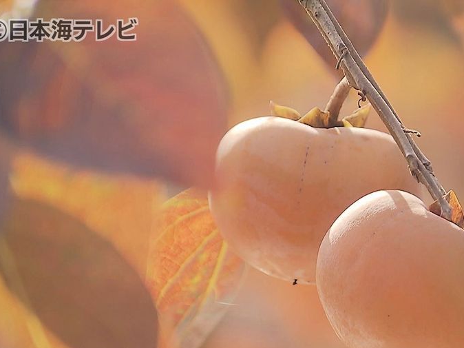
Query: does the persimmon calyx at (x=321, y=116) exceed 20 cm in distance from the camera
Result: yep
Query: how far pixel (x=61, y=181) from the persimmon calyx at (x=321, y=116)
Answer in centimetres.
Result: 11.3
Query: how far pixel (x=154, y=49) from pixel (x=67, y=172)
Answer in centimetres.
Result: 5.6
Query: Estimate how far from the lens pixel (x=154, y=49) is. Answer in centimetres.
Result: 43.0
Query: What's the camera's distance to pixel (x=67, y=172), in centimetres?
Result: 43.1
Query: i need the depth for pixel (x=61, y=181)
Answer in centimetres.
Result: 43.2
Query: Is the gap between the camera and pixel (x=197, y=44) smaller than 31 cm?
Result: nope
